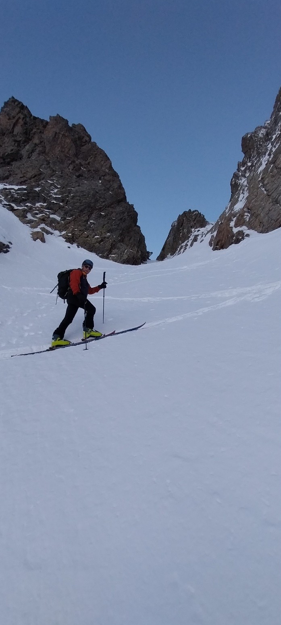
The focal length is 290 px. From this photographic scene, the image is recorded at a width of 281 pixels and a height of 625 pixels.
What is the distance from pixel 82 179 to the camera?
42960 millimetres

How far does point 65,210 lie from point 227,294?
112ft

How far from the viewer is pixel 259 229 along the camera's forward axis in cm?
2257

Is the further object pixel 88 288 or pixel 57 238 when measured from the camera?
pixel 57 238

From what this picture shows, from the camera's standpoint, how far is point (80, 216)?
37593mm

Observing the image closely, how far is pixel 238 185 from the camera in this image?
117 ft

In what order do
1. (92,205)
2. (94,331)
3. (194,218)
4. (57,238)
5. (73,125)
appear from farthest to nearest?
(194,218) > (73,125) > (92,205) > (57,238) > (94,331)

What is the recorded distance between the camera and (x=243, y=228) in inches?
954

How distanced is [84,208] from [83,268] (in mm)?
35172

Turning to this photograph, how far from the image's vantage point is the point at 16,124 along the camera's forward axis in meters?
45.7

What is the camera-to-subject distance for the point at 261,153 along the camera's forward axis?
99.9 feet

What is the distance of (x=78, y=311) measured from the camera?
8418mm

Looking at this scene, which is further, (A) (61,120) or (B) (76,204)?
(A) (61,120)

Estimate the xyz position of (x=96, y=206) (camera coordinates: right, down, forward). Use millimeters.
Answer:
(-5996, -14360, 40112)

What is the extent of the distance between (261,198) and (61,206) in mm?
24920

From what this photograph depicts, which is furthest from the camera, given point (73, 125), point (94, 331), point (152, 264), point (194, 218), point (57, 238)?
point (194, 218)

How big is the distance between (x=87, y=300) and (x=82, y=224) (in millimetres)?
32786

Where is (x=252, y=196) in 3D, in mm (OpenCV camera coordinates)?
(9588, -9895, 25321)

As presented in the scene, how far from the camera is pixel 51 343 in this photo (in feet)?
19.3

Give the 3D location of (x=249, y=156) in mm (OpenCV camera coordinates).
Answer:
(13304, -19020, 36193)

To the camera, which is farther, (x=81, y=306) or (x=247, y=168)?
(x=247, y=168)

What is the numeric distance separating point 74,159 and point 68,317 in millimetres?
45408

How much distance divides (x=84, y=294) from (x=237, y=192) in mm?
31672
